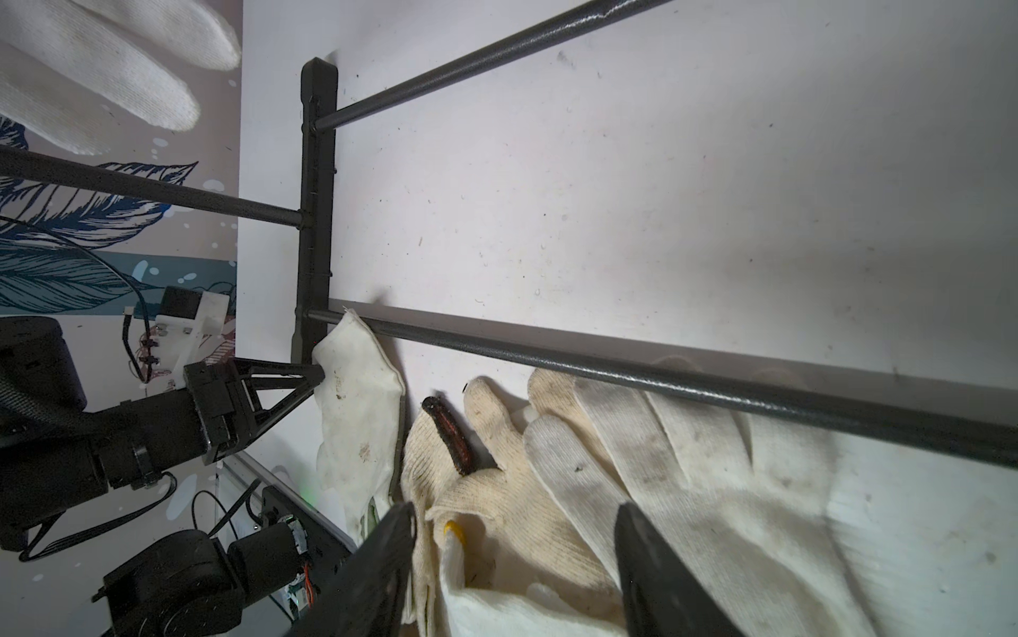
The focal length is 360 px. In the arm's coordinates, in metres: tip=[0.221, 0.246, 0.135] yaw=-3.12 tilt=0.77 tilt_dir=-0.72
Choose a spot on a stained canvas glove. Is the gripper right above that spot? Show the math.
Stained canvas glove: at (733, 494)
Spot straight below the gripper: (640, 425)
Gap right in the picture ~ 0.040 m
Gap up in the picture ~ -0.025 m
Picture right, in the arm's axes = (cos(yaw), sin(yaw)) = (cos(-3.12), sin(-3.12)) = (-1.000, -0.022)
Picture up, in the arm's axes = (-sin(yaw), cos(yaw)) = (0.022, -1.000)
Move = gap right * picture right + gap up * picture up = 0.040 * (-1.000, -0.022) + (-0.025) * (0.022, -1.000) = (-0.041, 0.024) m
Target = tip + move = (0.221, 0.246) + (-0.041, 0.024) = (0.180, 0.270) m
Length of the move = sqrt((-0.041)**2 + 0.024**2) = 0.048 m
Lined up (within 0.02 m)? 0.048 >= 0.02, so no
